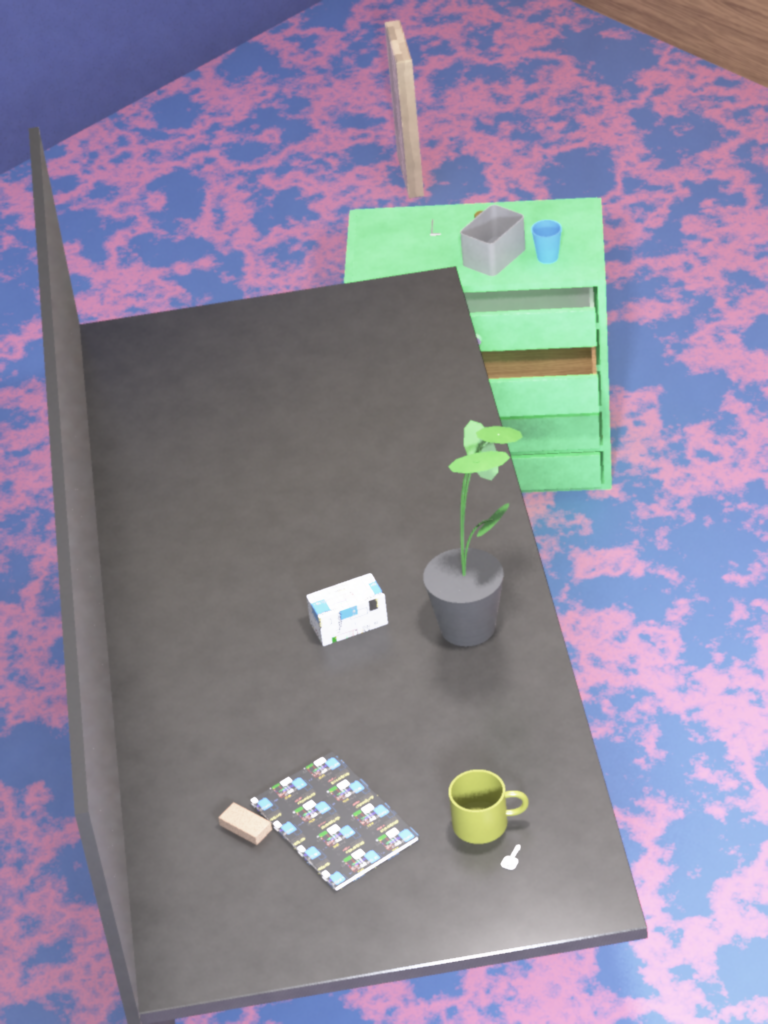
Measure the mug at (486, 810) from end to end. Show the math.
Actual span: about 11.5 cm
Edges: (454, 779), (505, 828)
Apparent span = sqrt((505 - 454)^2 + (828 - 779)^2) = 71 px
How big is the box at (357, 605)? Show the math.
Actual span: about 14.0 cm
Edges: (310, 622), (383, 596)
Apparent span = sqrt((383 - 310)^2 + (622 - 596)^2) = 77 px
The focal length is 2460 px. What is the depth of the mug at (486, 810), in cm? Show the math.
Depth = focal length * actual span / apparent span = 2460 * 11.5 / 71 = 398.5 cm
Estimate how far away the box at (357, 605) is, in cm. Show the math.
Depth = focal length * actual span / apparent span = 2460 * 14.0 / 77 = 447.3 cm
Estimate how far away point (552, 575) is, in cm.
545.3
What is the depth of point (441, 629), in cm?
434.4
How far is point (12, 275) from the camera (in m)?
6.49
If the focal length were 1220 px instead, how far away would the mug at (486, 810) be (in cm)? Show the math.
Depth = focal length * actual span / apparent span = 1220 * 11.5 / 71 = 197.6 cm
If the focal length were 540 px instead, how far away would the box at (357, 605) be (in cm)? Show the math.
Depth = focal length * actual span / apparent span = 540 * 14.0 / 77 = 98.2 cm
